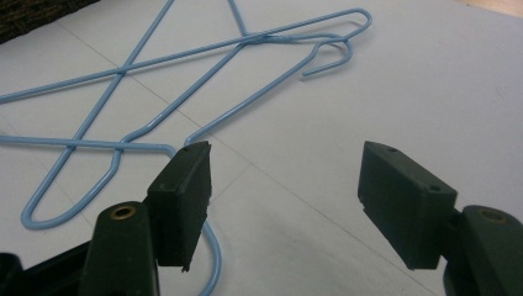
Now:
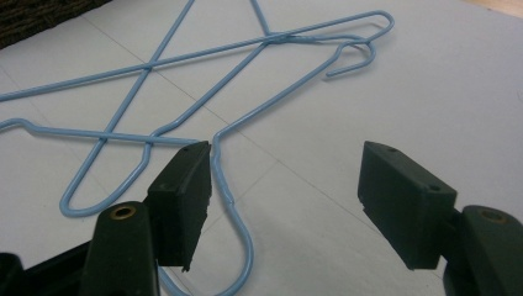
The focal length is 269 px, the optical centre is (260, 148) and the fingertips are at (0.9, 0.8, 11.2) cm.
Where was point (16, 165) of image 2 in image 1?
out of view
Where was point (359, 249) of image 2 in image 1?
[333, 254]
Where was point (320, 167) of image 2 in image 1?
[295, 169]
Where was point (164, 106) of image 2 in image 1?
[136, 111]
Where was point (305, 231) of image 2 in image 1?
[277, 236]
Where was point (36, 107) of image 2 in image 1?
[3, 116]
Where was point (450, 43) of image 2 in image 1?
[429, 39]
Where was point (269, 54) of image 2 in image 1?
[246, 55]
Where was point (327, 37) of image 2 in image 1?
[305, 36]
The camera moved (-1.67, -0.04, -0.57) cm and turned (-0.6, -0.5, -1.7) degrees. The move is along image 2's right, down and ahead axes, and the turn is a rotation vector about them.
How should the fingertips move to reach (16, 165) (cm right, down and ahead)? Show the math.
In image 1: out of view, so can't triangulate
Estimated depth ≈ 18.4 cm
Right of the camera ≈ -16.9 cm
Down from the camera ≈ 1.2 cm
Offset = (right, down, depth) - fingertips = (-16.9, 1.2, 18.4) - (0.9, 0.8, 11.2) = (-17.8, 0.4, 7.2) cm
Is that point where the fingertips would close? no
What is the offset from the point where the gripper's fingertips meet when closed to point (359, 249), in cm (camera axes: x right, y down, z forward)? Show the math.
In image 1: (333, 254)
Lens distortion: small
Corrected for the turn = (333, 254) rotated by (0.6, 0.5, 1.7) degrees = (332, 253)
Disparity in x = 332 - 359 = -27 px
Pixels from centre = 332 - 260 = 72 px
Depth = (focal length × move right - pixels from centre × move ahead) / disparity = (269 × (-1.67) - 72 × (-0.57)) / (-27) = (-449.23 - (-41.04)) / (-27) = -408.19 / (-27) = 15.1 cm
Right of the camera = (x - centre x) × depth / focal length = (359 - 260) × 15.1 / 269 = 5.6 cm
Down from the camera = (y - centre y) × depth / focal length = (249 - 148) × 15.1 / 269 = 5.7 cm
Offset = (right, down, depth) - fingertips = (5.6, 5.7, 15.1) - (0.9, 0.8, 11.2) = (4.7, 4.9, 3.9) cm
Is that point where the fingertips would close? no
